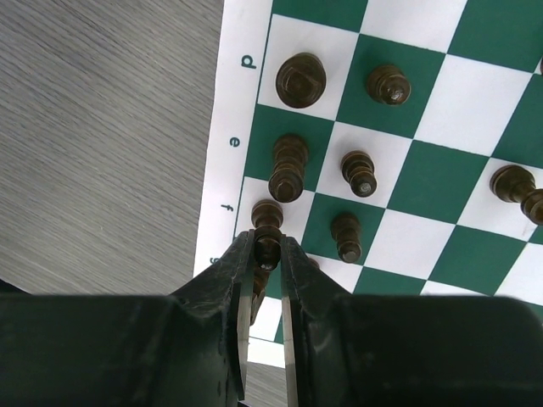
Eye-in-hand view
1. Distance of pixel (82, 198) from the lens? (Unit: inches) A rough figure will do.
7 in.
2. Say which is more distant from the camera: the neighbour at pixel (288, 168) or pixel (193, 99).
Pixel (193, 99).
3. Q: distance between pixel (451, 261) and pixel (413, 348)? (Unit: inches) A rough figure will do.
7 in.
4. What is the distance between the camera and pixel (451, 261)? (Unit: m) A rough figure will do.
0.18 m.
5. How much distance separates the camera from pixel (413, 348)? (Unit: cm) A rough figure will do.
3 cm.
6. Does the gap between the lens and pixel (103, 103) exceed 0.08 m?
Yes.
